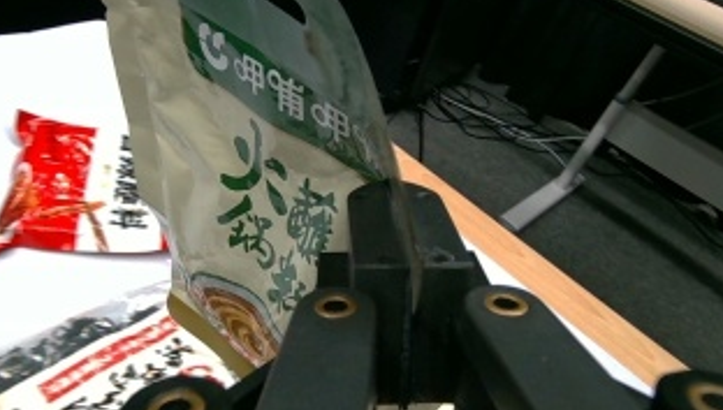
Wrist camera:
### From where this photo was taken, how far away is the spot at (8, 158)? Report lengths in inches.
Roughly 15.8 inches.

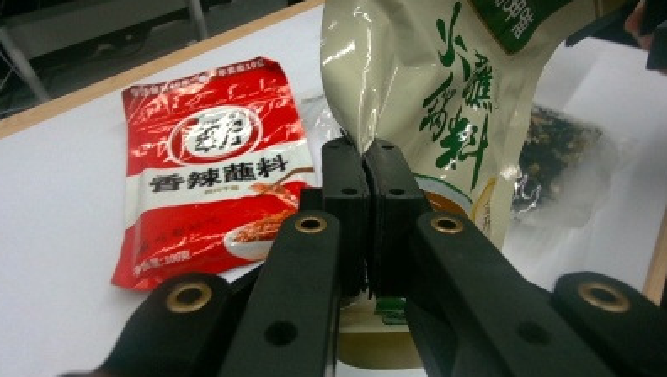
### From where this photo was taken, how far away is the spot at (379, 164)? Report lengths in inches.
Roughly 3.9 inches.

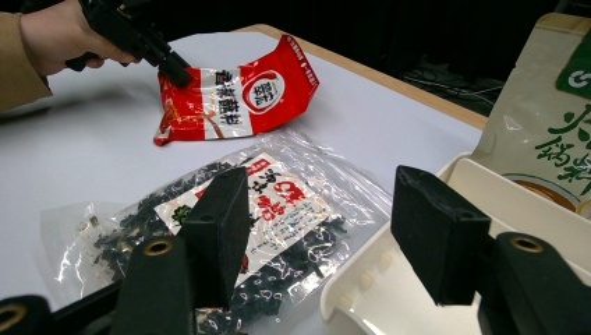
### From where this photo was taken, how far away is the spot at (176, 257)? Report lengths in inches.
Roughly 2.5 inches.

